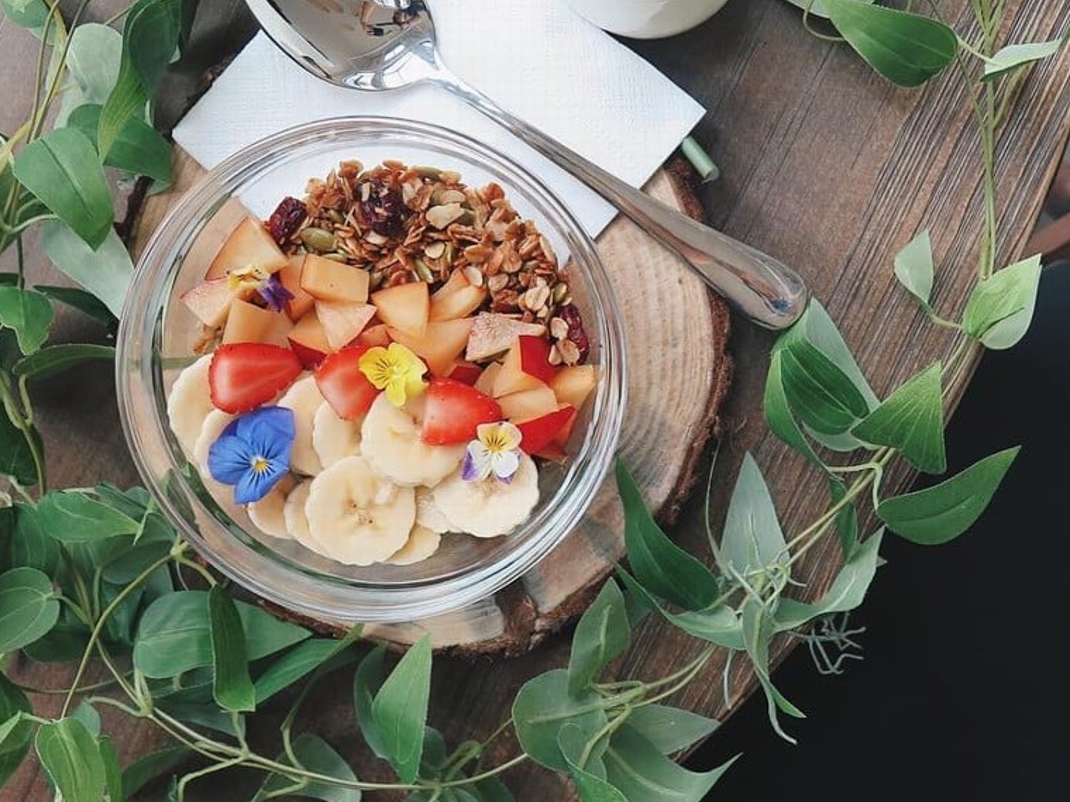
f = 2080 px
> Find the real distance, not the image one, between the silver spoon seen at (399, 52) and the fruit and granola bowl seen at (371, 368). I need it in millimetres. Digits only.
91
> Please report the distance between the lens and point (224, 460). I need it in millimetres. Digits only.
560
> what is distance of the fruit and granola bowl seen at (371, 368) to the camera
I need it in millimetres. Digits only.
562
> depth from camera for the silver spoon seen at (399, 52)
I need it in millimetres. Digits only.
586
> depth of the glass bowl seen at (175, 341)
I need it in millimetres. Digits only.
580
